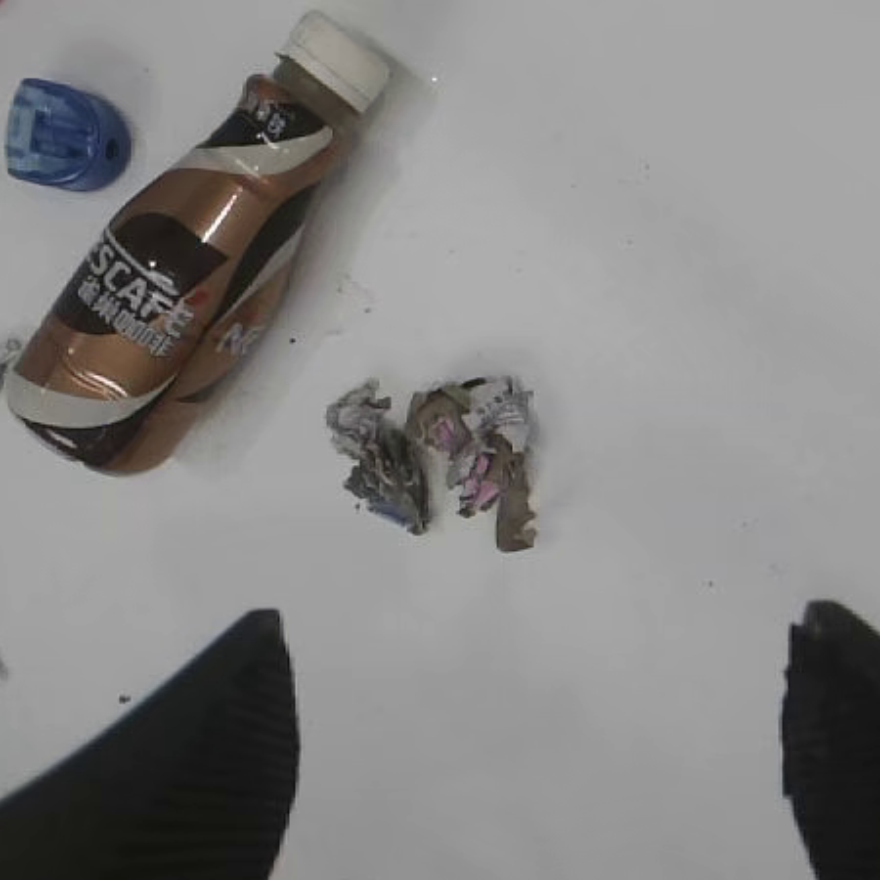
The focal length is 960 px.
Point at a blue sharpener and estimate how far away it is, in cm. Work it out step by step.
Position in the image: (65, 132)
Edges: (59, 187), (78, 88)
Size in the image = sqrt((78 - 59)**2 + (187 - 88)**2) = 101 px
Actual size ~ 3.6 cm
Distance = focal length * actual size / size in the image = 960 * 3.6 / 101 = 34.2 cm
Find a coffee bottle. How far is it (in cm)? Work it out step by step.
Position in the image: (188, 294)
Edges: (55, 452), (365, 39)
Size in the image = sqrt((365 - 55)**2 + (452 - 39)**2) = 516 px
Actual size ~ 16.5 cm
Distance = focal length * actual size / size in the image = 960 * 16.5 / 516 = 30.7 cm
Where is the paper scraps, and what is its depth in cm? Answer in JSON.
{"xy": [480, 470], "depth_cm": 32.7}
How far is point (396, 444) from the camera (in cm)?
33.9
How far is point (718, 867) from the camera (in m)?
0.35
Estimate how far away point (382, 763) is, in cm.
36.5
